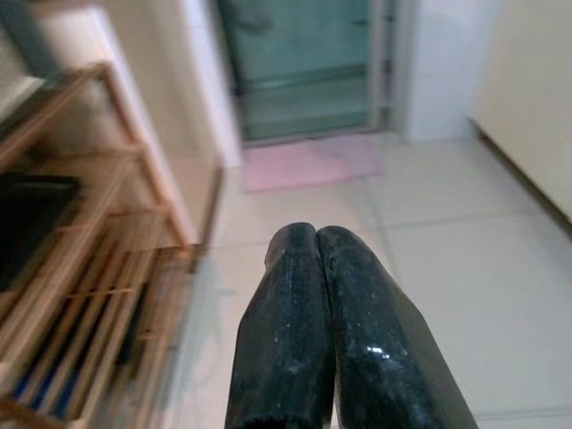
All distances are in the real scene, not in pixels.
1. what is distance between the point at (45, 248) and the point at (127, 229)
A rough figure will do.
11 inches
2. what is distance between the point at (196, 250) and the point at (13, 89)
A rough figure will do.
27 inches
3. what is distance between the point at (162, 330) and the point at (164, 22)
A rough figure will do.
33 inches
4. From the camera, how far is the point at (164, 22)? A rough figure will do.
39 inches
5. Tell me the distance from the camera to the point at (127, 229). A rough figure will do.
34 inches
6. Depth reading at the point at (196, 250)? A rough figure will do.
44 inches
